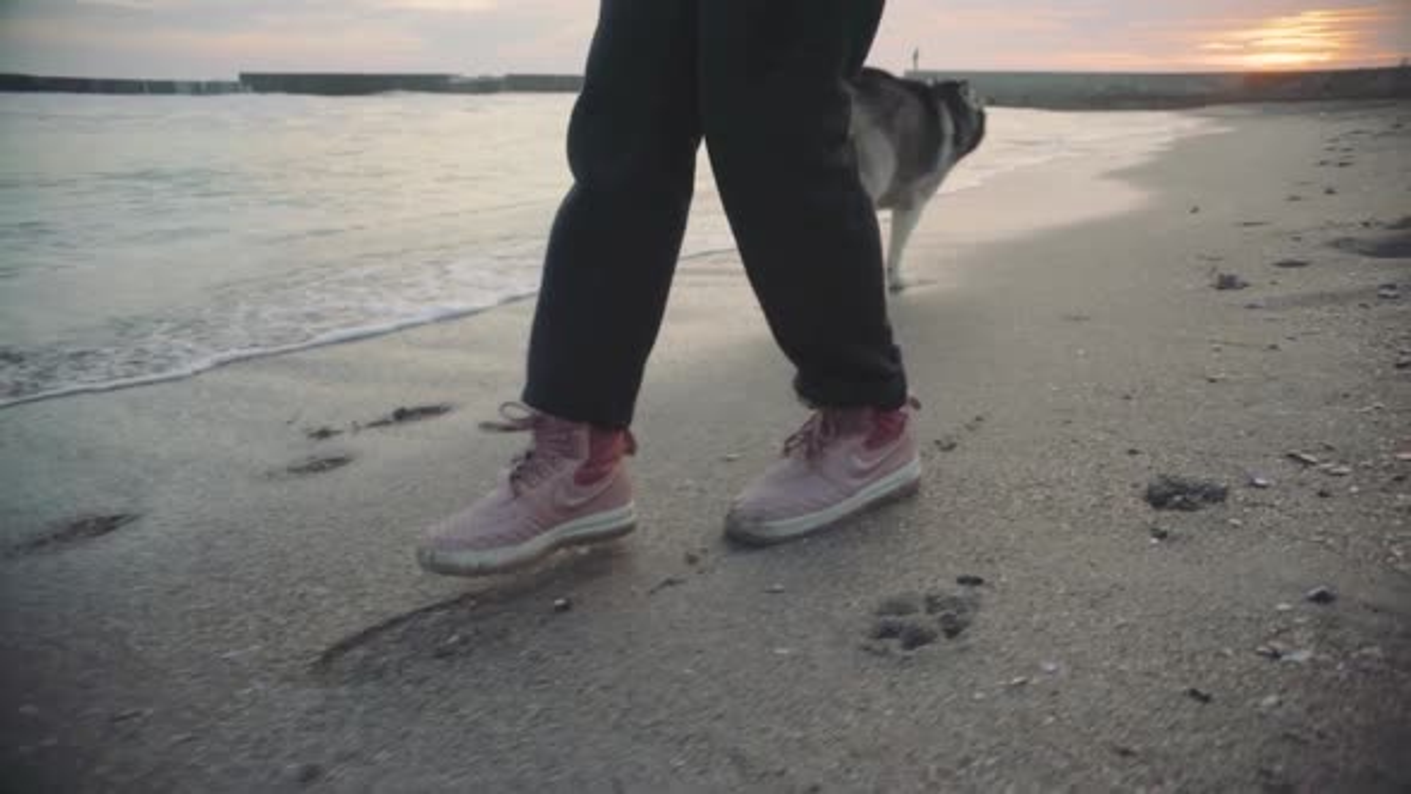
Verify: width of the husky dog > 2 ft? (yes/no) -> No.
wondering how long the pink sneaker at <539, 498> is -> 0.9 ft.
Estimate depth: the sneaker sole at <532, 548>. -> 4.5 ft.
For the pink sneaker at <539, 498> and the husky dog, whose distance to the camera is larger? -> The husky dog.
